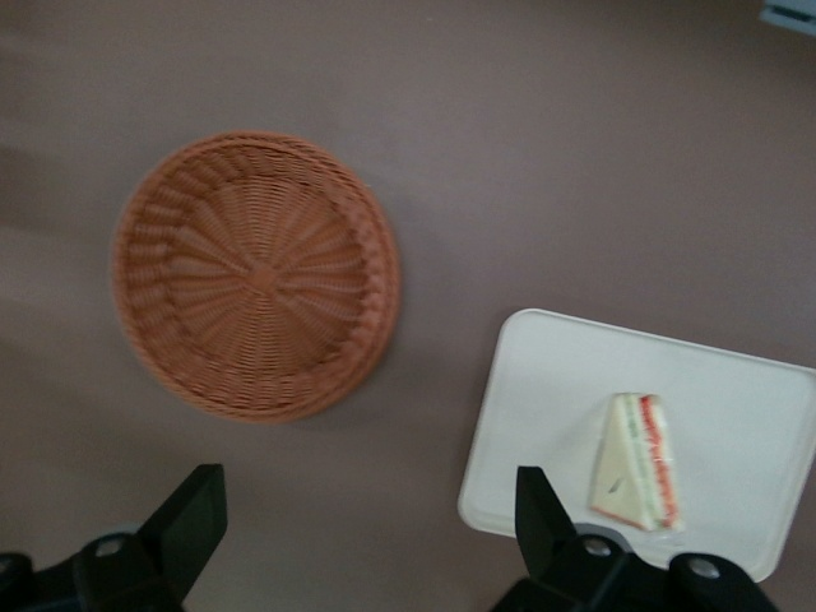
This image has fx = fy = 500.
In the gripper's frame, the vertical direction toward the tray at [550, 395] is down.
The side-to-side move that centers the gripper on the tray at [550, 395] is 0.17 meters right.
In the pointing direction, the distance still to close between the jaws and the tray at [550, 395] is 0.38 meters.
